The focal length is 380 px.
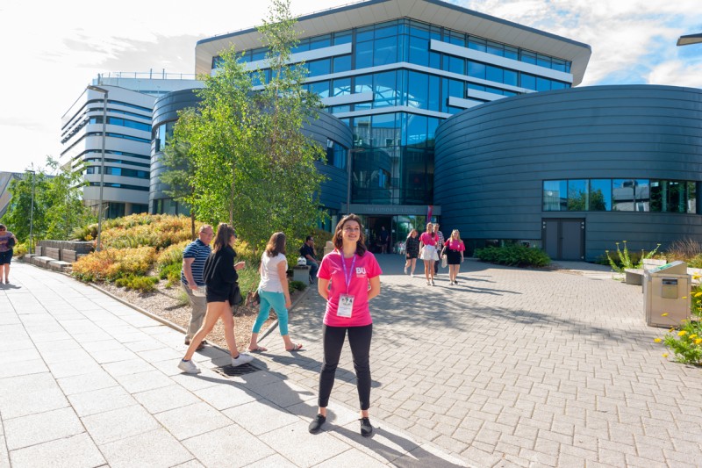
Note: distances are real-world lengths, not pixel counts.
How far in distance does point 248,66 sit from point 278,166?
2834 centimetres

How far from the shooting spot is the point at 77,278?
513 inches

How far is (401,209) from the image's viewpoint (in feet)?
101

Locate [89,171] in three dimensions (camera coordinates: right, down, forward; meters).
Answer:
(-40.72, -9.72, 59.66)

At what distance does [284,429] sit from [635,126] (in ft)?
86.6

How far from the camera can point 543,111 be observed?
931 inches

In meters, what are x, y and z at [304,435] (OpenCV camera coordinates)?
(-0.39, 1.68, 3.20)

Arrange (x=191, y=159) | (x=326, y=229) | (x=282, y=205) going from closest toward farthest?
(x=282, y=205), (x=191, y=159), (x=326, y=229)

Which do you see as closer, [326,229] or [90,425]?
[90,425]

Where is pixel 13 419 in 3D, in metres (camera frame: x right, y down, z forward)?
(-2.94, 1.61, 3.34)

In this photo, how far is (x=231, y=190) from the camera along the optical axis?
1120 centimetres

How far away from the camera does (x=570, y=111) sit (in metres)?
22.9

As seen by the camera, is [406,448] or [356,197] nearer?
[406,448]

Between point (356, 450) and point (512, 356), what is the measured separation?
3.31 meters

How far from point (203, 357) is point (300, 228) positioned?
6979 millimetres

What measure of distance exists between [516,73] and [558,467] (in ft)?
131

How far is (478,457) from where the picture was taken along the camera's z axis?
115 inches

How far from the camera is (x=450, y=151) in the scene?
28422 millimetres

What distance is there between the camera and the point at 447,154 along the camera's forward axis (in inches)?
1129

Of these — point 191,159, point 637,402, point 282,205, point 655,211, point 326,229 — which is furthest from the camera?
point 326,229

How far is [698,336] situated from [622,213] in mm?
20326

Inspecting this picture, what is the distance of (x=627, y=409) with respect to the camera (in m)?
3.76

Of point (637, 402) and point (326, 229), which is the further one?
point (326, 229)
